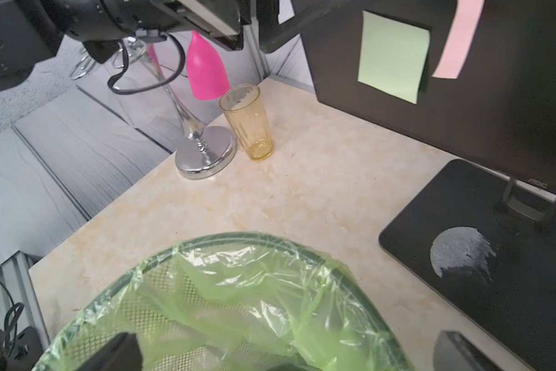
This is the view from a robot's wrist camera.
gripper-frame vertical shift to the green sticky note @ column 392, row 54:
0.036m up
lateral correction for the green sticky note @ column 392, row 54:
right
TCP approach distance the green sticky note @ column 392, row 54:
0.258m
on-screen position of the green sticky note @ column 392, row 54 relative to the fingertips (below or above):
above
